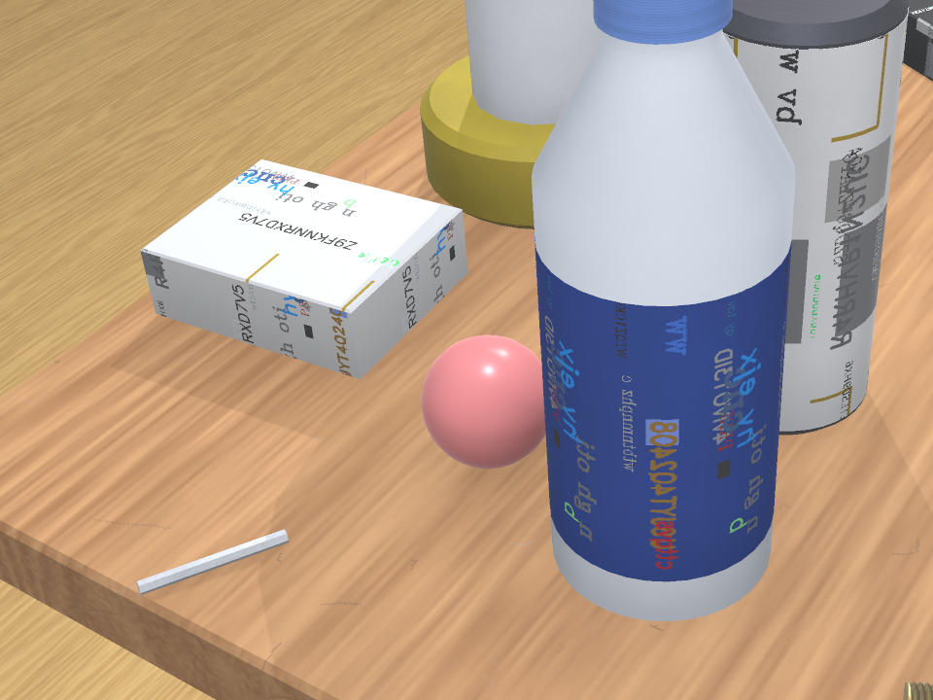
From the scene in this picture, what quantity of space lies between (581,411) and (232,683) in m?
0.129

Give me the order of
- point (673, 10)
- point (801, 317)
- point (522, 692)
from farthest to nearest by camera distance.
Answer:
point (801, 317) > point (522, 692) > point (673, 10)

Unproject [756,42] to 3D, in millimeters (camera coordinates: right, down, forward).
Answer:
(73, -78, 370)

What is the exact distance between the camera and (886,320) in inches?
19.23

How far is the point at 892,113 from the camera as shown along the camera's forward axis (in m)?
0.389

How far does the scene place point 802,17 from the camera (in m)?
0.369

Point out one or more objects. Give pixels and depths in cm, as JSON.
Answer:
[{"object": "bottle", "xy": [663, 315], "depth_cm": 33.0}, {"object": "ball", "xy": [485, 402], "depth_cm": 41.8}]

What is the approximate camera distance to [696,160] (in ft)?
1.036

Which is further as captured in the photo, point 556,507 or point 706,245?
point 556,507

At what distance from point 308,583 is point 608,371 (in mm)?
119

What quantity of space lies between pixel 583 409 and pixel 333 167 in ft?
0.893

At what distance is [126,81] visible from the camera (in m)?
2.444

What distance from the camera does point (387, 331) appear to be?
49.0 cm

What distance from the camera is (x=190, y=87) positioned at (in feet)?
7.898

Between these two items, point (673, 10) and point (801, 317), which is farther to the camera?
point (801, 317)

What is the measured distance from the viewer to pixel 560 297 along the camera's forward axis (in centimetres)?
34.4

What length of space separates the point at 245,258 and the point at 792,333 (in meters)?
0.187

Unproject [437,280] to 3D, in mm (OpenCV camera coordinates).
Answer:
(-10, -24, 511)
